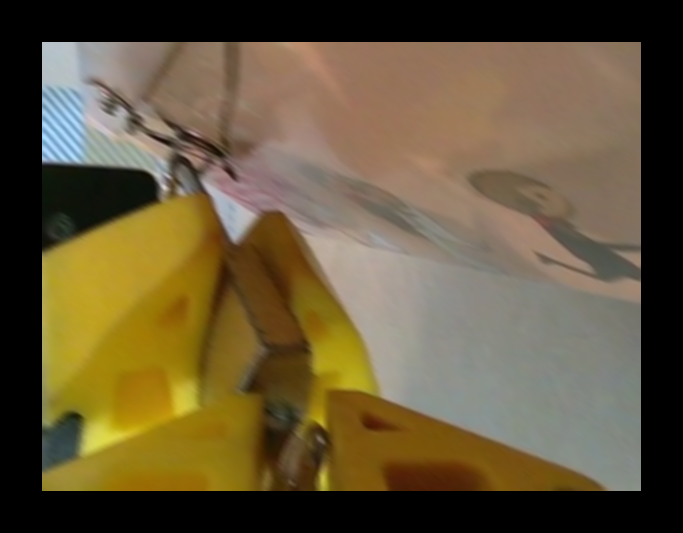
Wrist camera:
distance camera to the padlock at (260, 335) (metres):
0.09
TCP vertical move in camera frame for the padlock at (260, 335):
up
